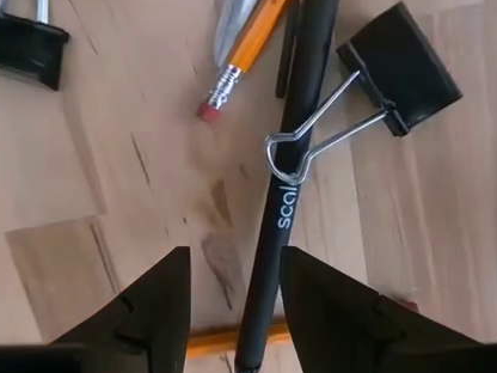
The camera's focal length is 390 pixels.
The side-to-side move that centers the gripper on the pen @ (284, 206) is 0.015 metres to the right.
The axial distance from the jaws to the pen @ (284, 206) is 0.019 metres.
